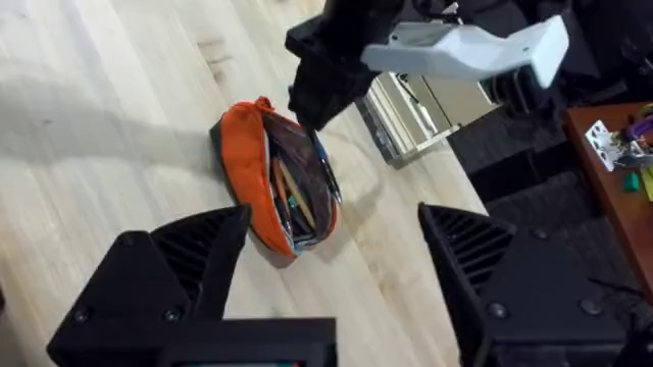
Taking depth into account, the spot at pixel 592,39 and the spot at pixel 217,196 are 268.3 centimetres apart.
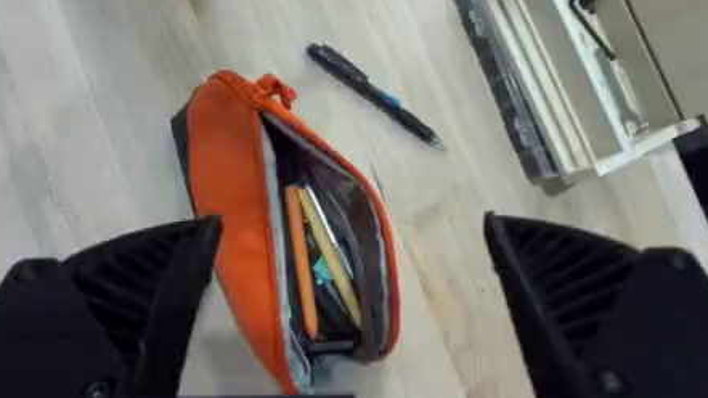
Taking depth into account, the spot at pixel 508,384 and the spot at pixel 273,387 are 19.6 centimetres apart.
